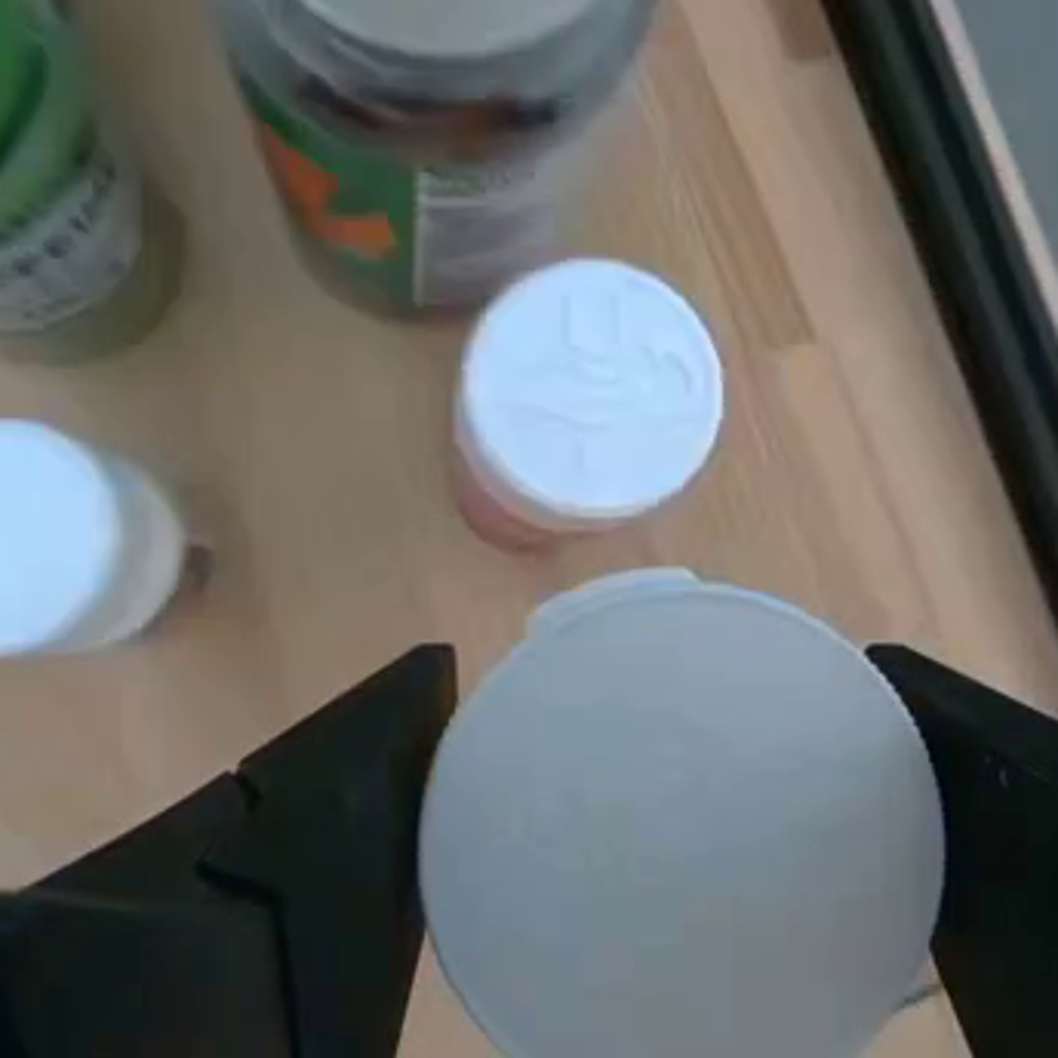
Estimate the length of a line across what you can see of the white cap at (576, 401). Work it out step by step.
Physical span ≈ 3.9 cm
Edges: (453, 401), (724, 401)
Span in pixels = 724 - 453 = 271 px
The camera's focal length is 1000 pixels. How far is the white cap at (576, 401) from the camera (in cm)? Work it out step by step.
Depth = focal length * physical span / span in pixels = 1000 * 3.9 / 271 = 14.4 cm
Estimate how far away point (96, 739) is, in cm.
20.9
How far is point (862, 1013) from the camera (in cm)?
9.0
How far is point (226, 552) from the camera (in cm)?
21.6
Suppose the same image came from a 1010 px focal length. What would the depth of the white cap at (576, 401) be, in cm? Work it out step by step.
Depth = focal length * physical span / span in pixels = 1010 * 3.9 / 271 = 14.5 cm
